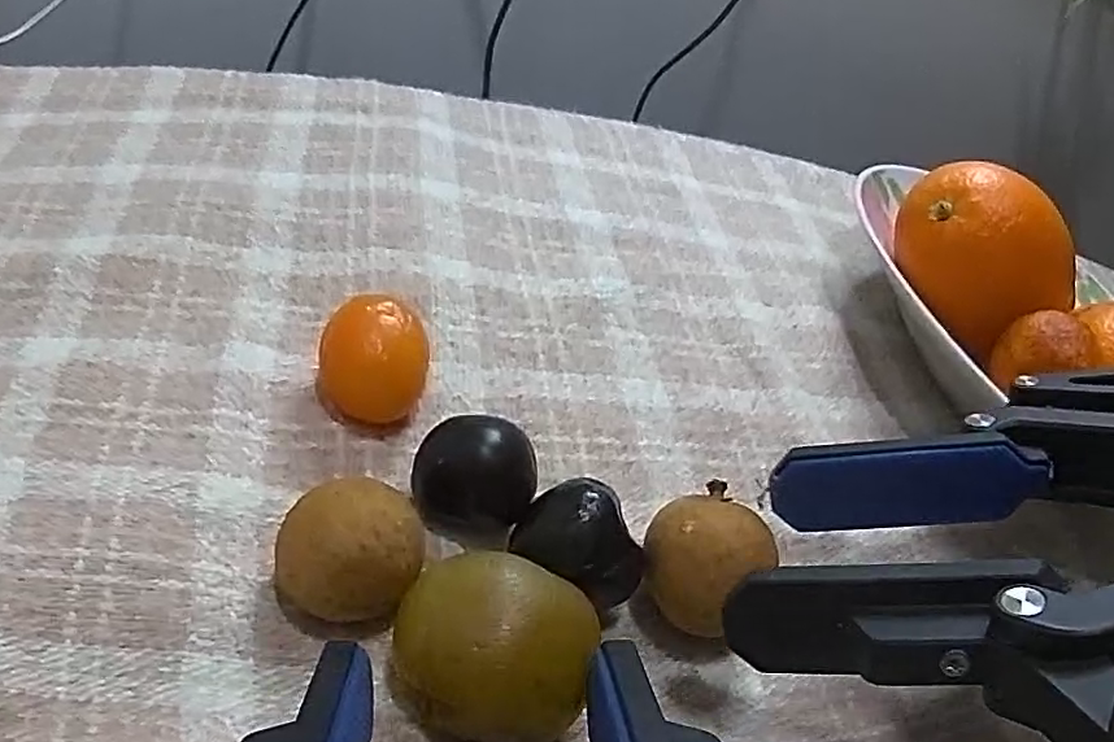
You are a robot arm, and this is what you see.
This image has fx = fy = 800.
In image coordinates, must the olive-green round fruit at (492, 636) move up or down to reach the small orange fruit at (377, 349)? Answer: up
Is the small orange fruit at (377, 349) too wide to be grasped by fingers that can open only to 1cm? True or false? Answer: true
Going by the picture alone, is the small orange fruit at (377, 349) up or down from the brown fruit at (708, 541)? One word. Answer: up
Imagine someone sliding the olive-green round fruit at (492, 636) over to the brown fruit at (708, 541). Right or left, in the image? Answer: right
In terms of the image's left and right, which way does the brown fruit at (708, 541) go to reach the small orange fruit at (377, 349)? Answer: left
